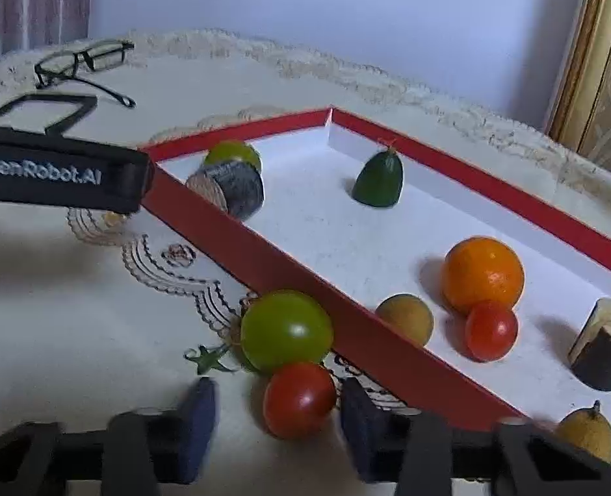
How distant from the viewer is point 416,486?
0.066m

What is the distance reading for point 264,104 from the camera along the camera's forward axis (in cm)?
47.7

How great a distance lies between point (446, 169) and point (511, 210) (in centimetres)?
5.6

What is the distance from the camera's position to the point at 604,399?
0.661 feet

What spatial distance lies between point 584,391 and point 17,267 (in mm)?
289

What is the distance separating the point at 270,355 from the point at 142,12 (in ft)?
4.075

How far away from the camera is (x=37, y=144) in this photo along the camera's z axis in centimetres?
11.6

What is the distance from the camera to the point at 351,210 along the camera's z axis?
0.311 metres

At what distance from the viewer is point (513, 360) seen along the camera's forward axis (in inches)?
8.53

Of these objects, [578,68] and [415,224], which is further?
[578,68]

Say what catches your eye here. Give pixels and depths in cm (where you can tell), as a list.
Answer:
- red box (283, 269): 20.3 cm
- red cherry tomato (299, 400): 15.4 cm
- dark green pointed fruit (377, 180): 30.8 cm
- green round fruit (233, 156)
- tan round fruit (405, 319)
- small yellow-brown fruit (587, 433): 15.2 cm

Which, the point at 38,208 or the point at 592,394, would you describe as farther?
the point at 38,208

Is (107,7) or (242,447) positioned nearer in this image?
(242,447)

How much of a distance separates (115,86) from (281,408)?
0.442 m

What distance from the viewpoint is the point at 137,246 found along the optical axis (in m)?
0.244

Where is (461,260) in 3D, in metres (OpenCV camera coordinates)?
(0.078, 0.006, 0.233)

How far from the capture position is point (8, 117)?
375mm

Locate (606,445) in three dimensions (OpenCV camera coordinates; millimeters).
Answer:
(116, 73, 148)
